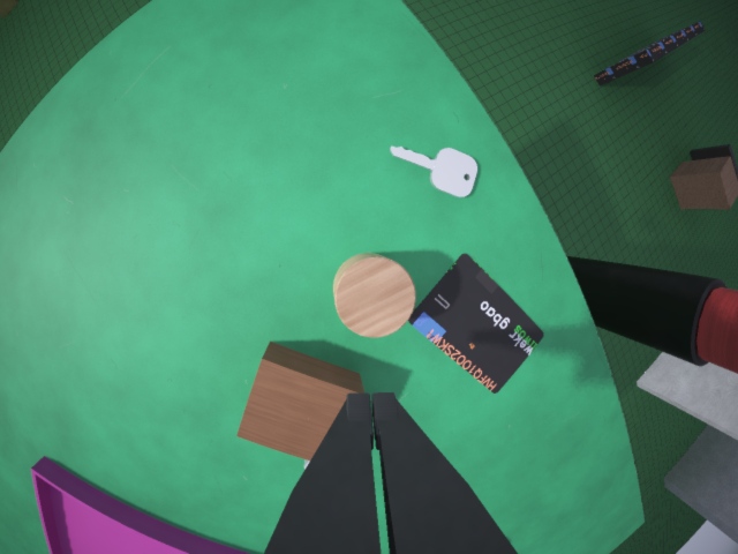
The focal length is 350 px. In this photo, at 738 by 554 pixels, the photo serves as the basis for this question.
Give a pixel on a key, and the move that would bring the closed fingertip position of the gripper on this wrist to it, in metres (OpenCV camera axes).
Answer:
(444,169), offset (0.043, -0.111, 0.061)

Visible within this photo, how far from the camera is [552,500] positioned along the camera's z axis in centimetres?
24.9

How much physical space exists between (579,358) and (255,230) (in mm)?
242

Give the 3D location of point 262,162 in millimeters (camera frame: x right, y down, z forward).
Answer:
(-60, -64, 185)

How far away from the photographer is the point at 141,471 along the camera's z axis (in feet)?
0.652

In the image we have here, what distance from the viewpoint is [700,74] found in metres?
1.179

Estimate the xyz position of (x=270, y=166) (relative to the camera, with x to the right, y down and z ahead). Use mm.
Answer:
(-55, -62, 186)

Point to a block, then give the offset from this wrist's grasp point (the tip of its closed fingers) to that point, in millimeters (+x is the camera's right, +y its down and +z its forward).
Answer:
(295,401), offset (-39, 16, 41)

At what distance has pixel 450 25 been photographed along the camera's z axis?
3.313 ft

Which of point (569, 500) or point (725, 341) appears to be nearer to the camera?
point (725, 341)

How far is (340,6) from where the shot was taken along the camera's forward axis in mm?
177

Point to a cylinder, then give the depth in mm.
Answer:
[374,294], 168 mm

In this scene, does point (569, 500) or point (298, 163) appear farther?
point (569, 500)

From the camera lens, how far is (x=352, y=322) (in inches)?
6.64

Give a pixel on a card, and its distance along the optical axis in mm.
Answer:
(476, 323), 212 mm

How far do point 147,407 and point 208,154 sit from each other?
0.554ft

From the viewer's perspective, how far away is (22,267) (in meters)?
0.169

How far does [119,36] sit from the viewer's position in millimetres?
159

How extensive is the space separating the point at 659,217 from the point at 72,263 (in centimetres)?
186.4

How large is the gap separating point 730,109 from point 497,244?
107.73 inches

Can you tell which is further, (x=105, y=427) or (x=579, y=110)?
(x=579, y=110)
